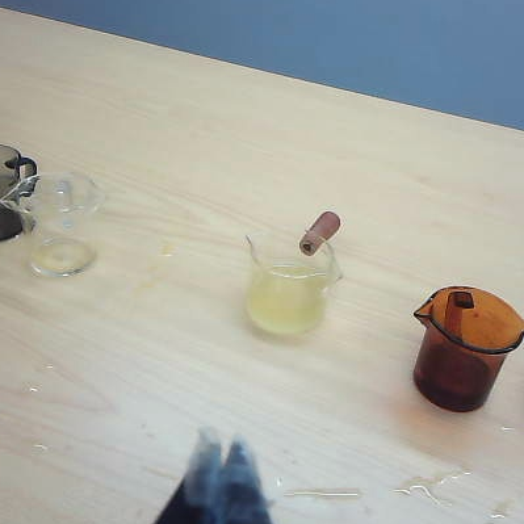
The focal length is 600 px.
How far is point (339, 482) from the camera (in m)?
0.338
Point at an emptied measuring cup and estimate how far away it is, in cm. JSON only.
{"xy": [61, 201], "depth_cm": 53.9}
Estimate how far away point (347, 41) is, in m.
0.782
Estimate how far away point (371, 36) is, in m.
0.767
